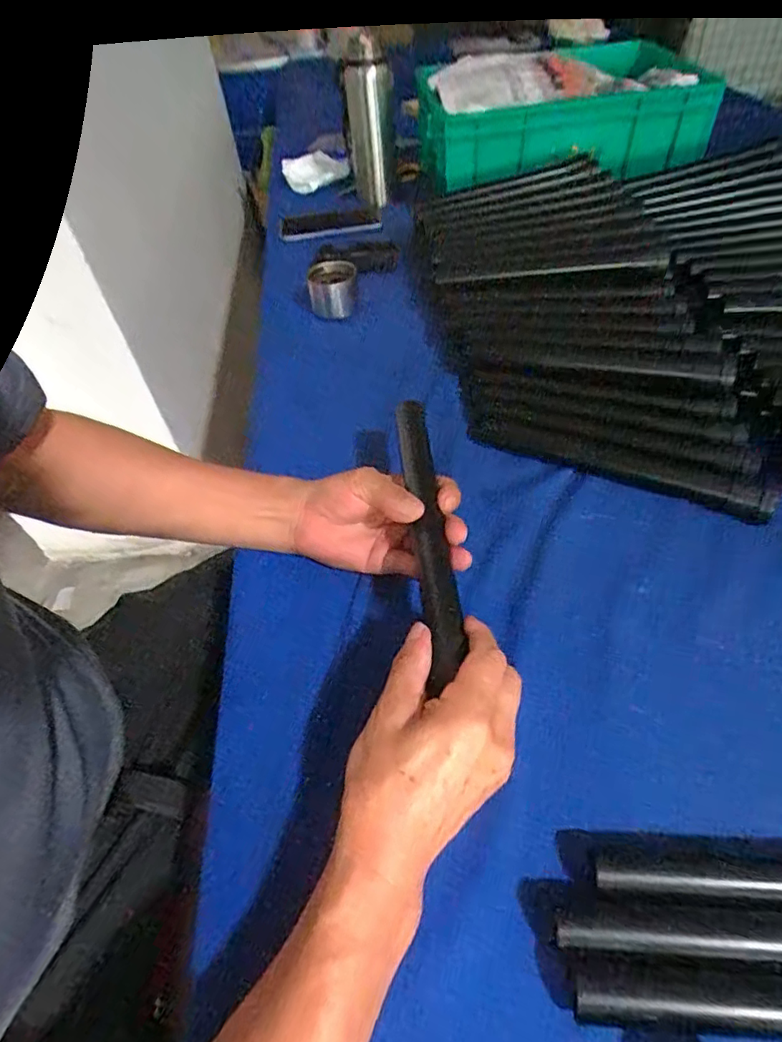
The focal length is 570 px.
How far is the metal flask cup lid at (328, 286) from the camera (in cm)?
68.8
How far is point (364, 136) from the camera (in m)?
0.791
